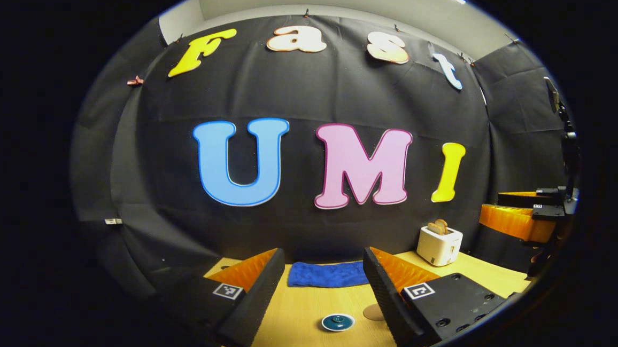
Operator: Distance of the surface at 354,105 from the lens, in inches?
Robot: around 21.0 inches
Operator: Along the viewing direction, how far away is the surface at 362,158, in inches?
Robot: around 21.3 inches
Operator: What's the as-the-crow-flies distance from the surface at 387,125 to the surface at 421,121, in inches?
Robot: around 6.6 inches
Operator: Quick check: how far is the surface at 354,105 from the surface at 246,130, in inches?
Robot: around 14.8 inches
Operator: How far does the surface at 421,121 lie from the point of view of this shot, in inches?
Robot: around 21.2 inches
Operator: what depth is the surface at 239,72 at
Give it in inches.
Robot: around 19.9 inches
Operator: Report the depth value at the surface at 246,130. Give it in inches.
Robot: around 20.3 inches
